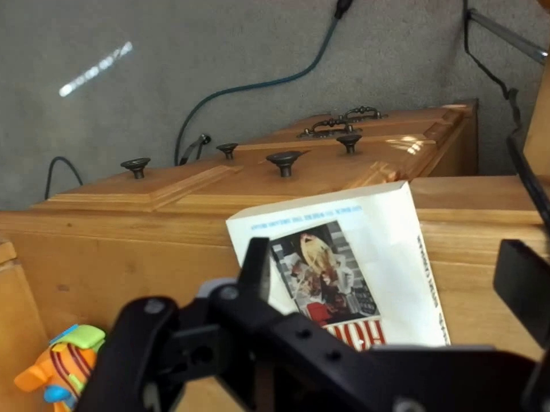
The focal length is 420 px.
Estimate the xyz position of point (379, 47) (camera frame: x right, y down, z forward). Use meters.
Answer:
(0.231, -0.350, 0.917)

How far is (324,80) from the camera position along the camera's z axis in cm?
100.9

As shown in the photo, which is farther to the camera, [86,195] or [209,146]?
[209,146]

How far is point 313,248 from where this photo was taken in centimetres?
22.2

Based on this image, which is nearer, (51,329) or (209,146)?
(51,329)

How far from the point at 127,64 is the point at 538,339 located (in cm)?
140.6

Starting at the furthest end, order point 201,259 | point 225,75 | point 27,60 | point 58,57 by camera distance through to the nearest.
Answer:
point 27,60 > point 58,57 > point 225,75 > point 201,259

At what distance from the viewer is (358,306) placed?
0.221m

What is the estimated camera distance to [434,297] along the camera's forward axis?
203 millimetres

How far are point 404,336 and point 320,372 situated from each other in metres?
0.149

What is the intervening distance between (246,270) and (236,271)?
0.524 ft

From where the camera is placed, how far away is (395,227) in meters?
0.199

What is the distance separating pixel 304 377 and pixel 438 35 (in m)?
0.920

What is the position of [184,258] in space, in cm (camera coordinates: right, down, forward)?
(-6.5, 3.8, 30.9)

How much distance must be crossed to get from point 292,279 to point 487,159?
31.03 inches

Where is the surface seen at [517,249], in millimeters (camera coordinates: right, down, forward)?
(83, 15, 139)

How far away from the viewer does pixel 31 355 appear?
0.441m

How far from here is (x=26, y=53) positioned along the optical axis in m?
1.575

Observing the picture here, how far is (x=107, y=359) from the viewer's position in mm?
91

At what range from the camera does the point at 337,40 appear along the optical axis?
0.962 metres

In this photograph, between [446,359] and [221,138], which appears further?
[221,138]

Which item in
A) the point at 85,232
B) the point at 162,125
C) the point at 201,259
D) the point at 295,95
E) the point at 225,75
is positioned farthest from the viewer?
the point at 162,125

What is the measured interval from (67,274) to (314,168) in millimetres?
246
